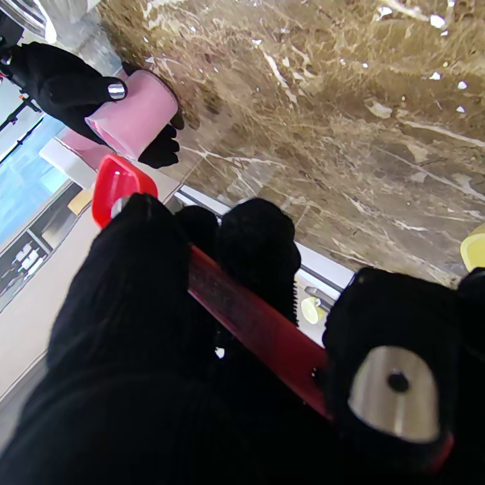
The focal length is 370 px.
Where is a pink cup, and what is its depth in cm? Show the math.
Location: (130, 120)
Edges: (107, 143), (165, 85)
Span in the image = √((165 − 107)² + (143 − 85)²) = 82 px
Physical span ≈ 8.1 cm
Depth = focal length × physical span / span in the image = 370 × 8.1 / 82 = 36.5 cm
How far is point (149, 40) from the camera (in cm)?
30.9
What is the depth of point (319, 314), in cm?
60.5
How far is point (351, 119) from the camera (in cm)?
23.6
